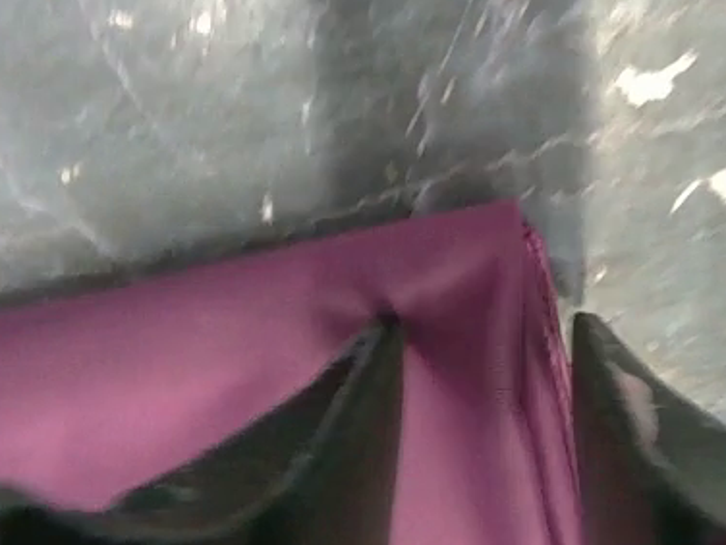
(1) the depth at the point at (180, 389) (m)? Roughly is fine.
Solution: 0.16
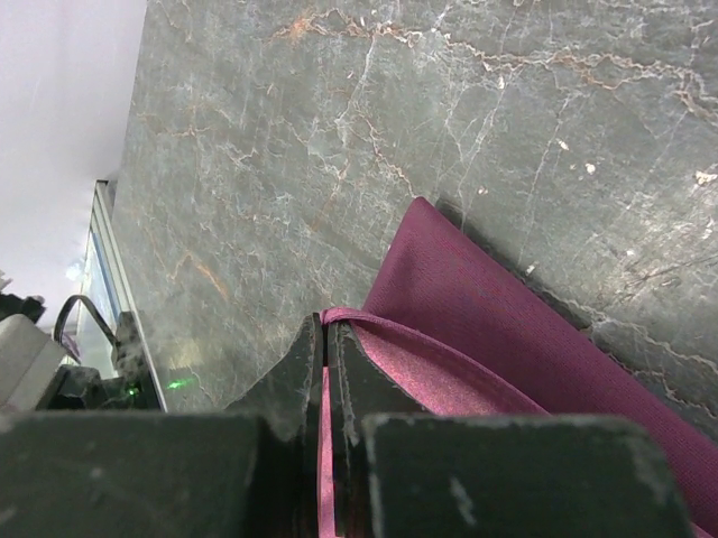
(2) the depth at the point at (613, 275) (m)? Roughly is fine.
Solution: 0.13
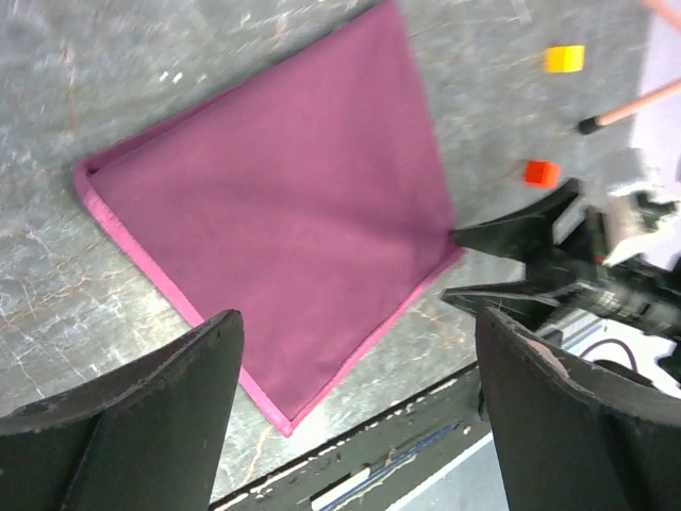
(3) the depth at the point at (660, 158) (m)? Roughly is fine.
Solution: 0.70
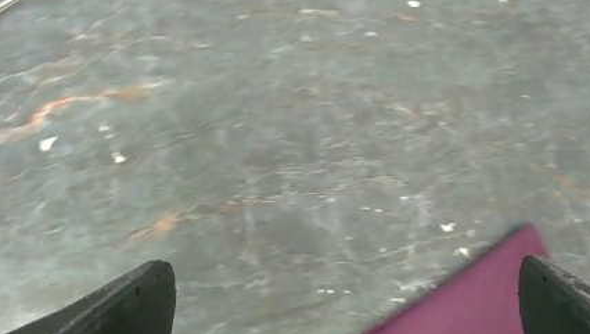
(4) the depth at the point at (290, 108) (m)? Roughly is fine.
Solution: 0.49
